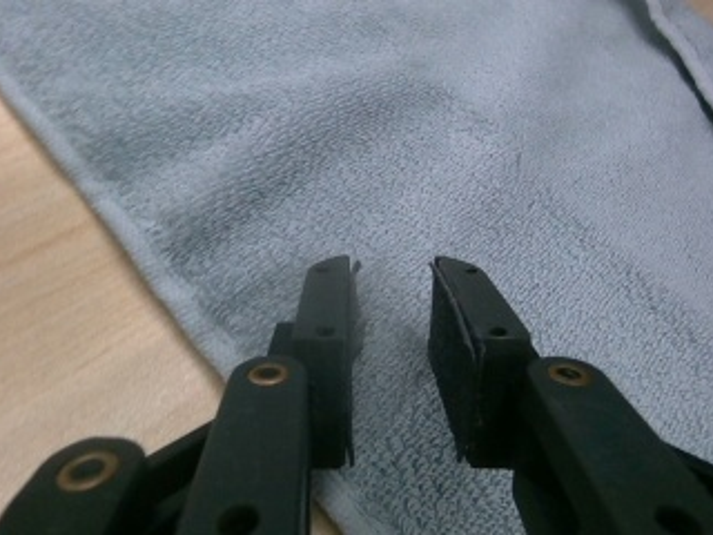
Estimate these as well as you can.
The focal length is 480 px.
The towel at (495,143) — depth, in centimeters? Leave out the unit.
17.3
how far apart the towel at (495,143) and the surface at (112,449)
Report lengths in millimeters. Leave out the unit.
155
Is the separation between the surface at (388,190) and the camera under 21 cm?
Yes.
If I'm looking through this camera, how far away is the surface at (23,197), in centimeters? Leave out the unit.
10.7
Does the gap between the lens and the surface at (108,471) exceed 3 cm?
Yes.
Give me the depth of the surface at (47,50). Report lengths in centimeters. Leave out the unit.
11.4
